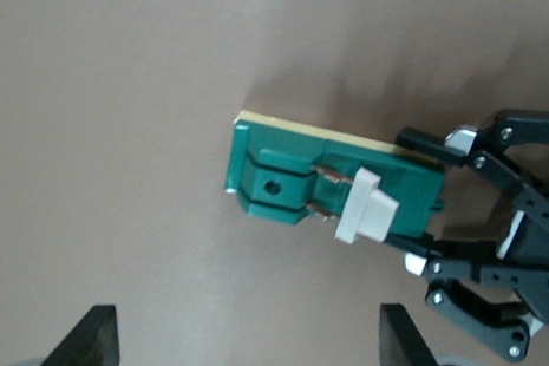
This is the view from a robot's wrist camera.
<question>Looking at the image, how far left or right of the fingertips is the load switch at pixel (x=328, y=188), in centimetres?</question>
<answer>4.0 centimetres right</answer>
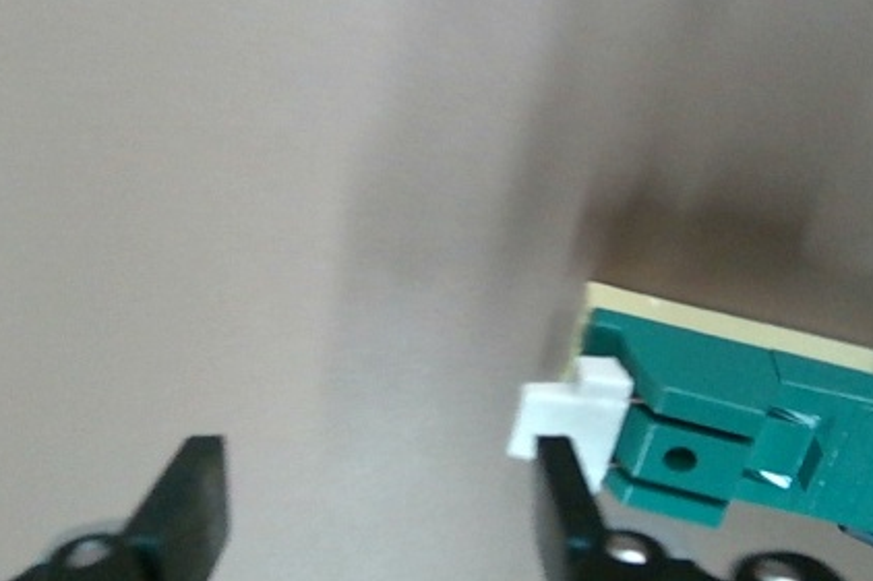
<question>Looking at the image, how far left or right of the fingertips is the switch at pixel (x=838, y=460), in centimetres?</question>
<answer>12.4 centimetres right</answer>
